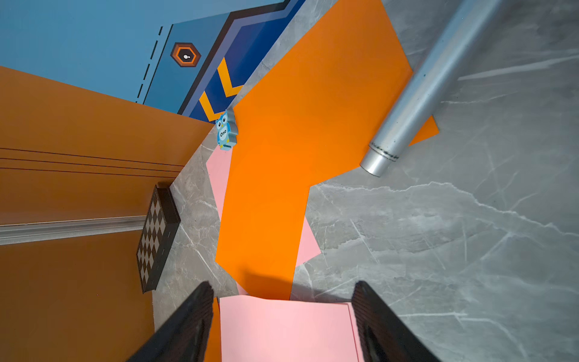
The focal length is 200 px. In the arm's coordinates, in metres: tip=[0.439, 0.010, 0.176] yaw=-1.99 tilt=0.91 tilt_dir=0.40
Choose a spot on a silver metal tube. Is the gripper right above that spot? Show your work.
Silver metal tube: at (475, 14)
Going straight down, the gripper lands at: (391, 242)
Offset right in the picture ≈ 0.077 m
Offset up in the picture ≈ 0.172 m
Picture right, in the arm's axes = (cos(yaw), sin(yaw)) = (cos(-1.99), sin(-1.99)) = (-0.407, -0.913)
Picture up, in the arm's axes = (-sin(yaw), cos(yaw)) = (0.913, -0.407)
Move = offset right * picture right + offset up * picture up = 0.077 * (-0.407, -0.913) + 0.172 * (0.913, -0.407) = (0.126, -0.140) m
New position = tip + move = (0.439, 0.010) + (0.126, -0.140) = (0.565, -0.130) m
Distance to move = sqrt(0.126^2 + (-0.140)^2) = 0.188 m
Lined up (within 0.02 m)? 0.188 >= 0.02, so no
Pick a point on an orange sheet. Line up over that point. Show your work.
Orange sheet: at (310, 116)
Going straight down, the gripper lands at: (391, 242)
Offset right in the picture ≈ -0.101 m
Offset up in the picture ≈ 0.154 m
Picture right, in the arm's axes = (cos(yaw), sin(yaw)) = (cos(-1.99), sin(-1.99)) = (-0.407, -0.913)
Picture up, in the arm's axes = (-sin(yaw), cos(yaw)) = (0.913, -0.407)
Move = offset right * picture right + offset up * picture up = -0.101 * (-0.407, -0.913) + 0.154 * (0.913, -0.407) = (0.182, 0.030) m
New position = tip + move = (0.439, 0.010) + (0.182, 0.030) = (0.621, 0.040) m
Distance to move = sqrt(0.182^2 + 0.030^2) = 0.184 m
Already lined up (within 0.02 m)? 0.184 >= 0.02, so no
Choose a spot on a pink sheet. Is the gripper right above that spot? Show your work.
Pink sheet: at (280, 331)
Going straight down, the gripper lands at: (391, 242)
Offset right in the picture ≈ -0.159 m
Offset up in the picture ≈ -0.143 m
Picture right, in the arm's axes = (cos(yaw), sin(yaw)) = (cos(-1.99), sin(-1.99)) = (-0.407, -0.913)
Picture up, in the arm's axes = (-sin(yaw), cos(yaw)) = (0.913, -0.407)
Move = offset right * picture right + offset up * picture up = -0.159 * (-0.407, -0.913) + (-0.143) * (0.913, -0.407) = (-0.066, 0.203) m
New position = tip + move = (0.439, 0.010) + (-0.066, 0.203) = (0.373, 0.213) m
Distance to move = sqrt((-0.066)^2 + 0.203^2) = 0.213 m
Lined up (within 0.02 m)? 0.213 >= 0.02, so no
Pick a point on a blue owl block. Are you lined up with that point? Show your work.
Blue owl block: at (226, 126)
Going straight down, the gripper lands at: (391, 242)
Offset right in the picture ≈ -0.296 m
Offset up in the picture ≈ 0.180 m
Picture right, in the arm's axes = (cos(yaw), sin(yaw)) = (cos(-1.99), sin(-1.99)) = (-0.407, -0.913)
Picture up, in the arm's axes = (-sin(yaw), cos(yaw)) = (0.913, -0.407)
Move = offset right * picture right + offset up * picture up = -0.296 * (-0.407, -0.913) + 0.180 * (0.913, -0.407) = (0.285, 0.197) m
New position = tip + move = (0.439, 0.010) + (0.285, 0.197) = (0.724, 0.207) m
Distance to move = sqrt(0.285^2 + 0.197^2) = 0.346 m
Lined up (within 0.02 m)? 0.346 >= 0.02, so no
